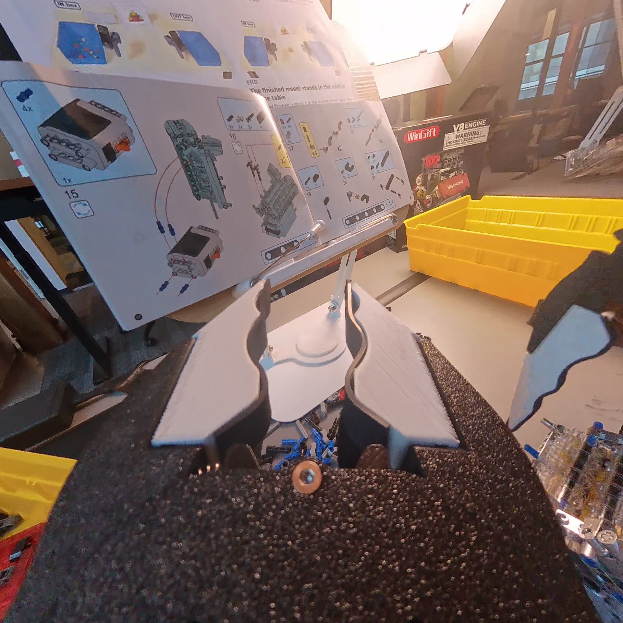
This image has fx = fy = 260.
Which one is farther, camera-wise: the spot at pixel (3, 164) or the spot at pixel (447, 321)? the spot at pixel (3, 164)
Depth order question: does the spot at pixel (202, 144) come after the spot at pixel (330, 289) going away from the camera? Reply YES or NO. NO
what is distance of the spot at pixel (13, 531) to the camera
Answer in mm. around 235 mm
